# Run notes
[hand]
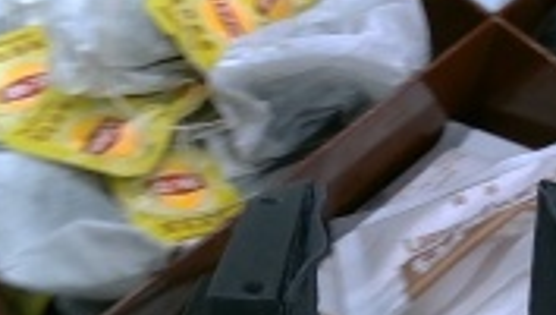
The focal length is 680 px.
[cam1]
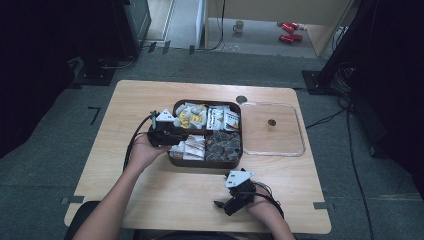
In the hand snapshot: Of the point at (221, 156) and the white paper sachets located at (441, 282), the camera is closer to the white paper sachets located at (441, 282).
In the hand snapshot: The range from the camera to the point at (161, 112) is 16.9 cm.
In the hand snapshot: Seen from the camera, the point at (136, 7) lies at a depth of 16.5 cm.
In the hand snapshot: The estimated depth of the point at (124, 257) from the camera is 12.6 cm.
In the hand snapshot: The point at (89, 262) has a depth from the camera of 12.8 cm.
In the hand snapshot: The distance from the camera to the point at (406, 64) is 15.8 cm.
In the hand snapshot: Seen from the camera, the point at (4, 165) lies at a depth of 14.9 cm.
